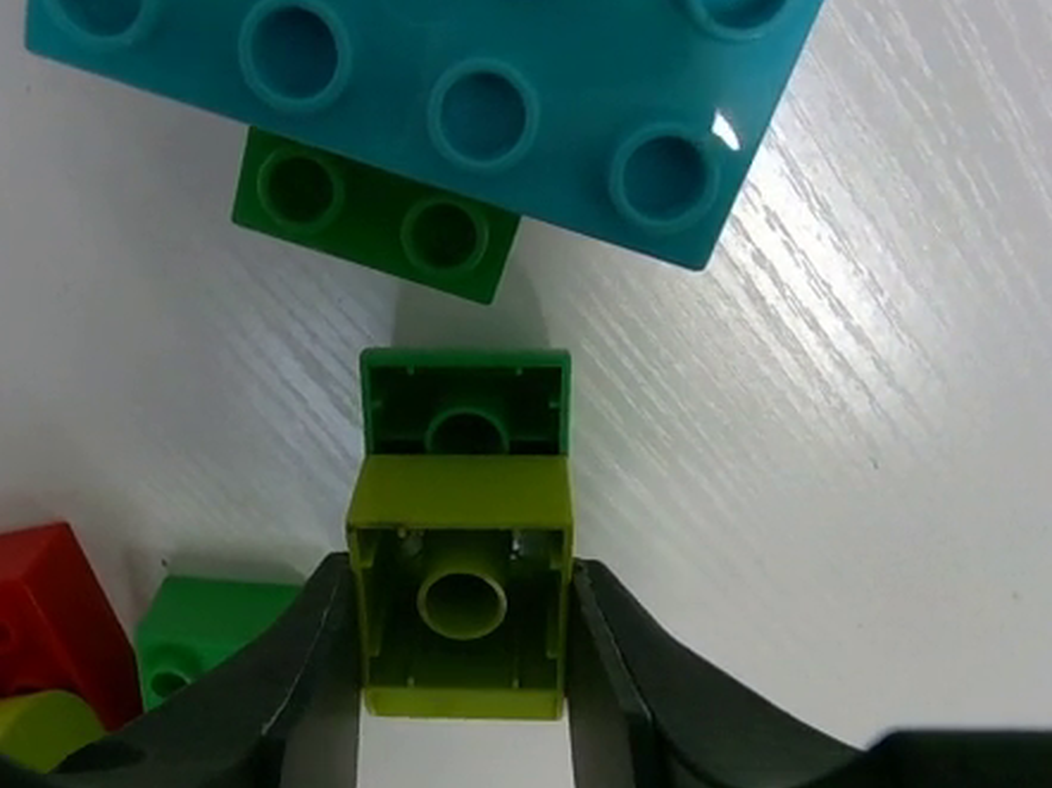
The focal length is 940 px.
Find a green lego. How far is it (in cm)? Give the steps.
Position in the image: (336, 205)
Opposite edges: (240, 174), (505, 261)
Size in pixels = √((505 - 240)² + (261 - 174)²) = 279 px
Actual size ≈ 3.1 cm
Depth = focal length × actual size / size in pixels = 940 × 3.1 / 279 = 10.4 cm
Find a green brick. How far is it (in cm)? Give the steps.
Position in the image: (427, 401)
Opposite edges: (362, 401), (567, 401)
Size in pixels = 567 - 362 = 205 px
Actual size ≈ 3.1 cm
Depth = focal length × actual size / size in pixels = 940 × 3.1 / 205 = 14.2 cm
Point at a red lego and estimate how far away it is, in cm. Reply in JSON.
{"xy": [3, 615], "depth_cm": 16.7}
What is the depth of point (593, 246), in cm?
15.2
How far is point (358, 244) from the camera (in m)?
0.104
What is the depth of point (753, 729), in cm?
8.0
